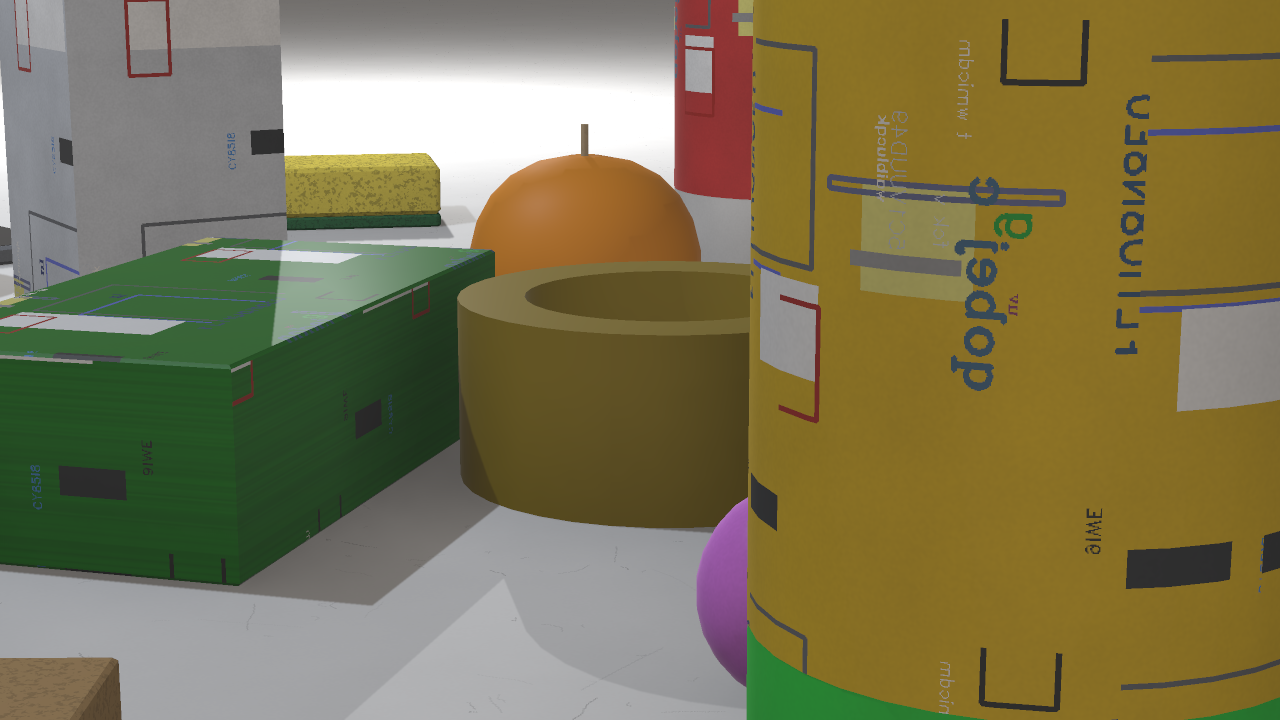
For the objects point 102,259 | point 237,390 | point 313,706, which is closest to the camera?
point 313,706

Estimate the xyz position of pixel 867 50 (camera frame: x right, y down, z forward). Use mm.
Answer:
(30, -41, 278)

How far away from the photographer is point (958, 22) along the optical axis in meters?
0.270

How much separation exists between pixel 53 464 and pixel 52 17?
0.237 metres

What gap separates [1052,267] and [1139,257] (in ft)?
0.036

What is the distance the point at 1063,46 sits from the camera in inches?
10.49

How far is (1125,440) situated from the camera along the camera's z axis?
0.276m

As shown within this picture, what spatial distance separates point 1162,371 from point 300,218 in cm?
76.8

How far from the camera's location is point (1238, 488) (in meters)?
0.282

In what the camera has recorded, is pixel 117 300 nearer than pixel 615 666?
No

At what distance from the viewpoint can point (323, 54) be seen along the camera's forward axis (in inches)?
89.62

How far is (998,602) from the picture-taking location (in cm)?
28.3

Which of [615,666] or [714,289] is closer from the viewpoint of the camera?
[615,666]

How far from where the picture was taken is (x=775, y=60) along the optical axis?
296 mm

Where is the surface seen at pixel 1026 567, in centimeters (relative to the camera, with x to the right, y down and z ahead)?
(5.1, 2.8, 28.1)

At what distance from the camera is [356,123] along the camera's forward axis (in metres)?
1.522

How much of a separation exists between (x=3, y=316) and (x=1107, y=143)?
33.0 centimetres

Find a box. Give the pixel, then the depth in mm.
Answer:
(222, 401), 463 mm
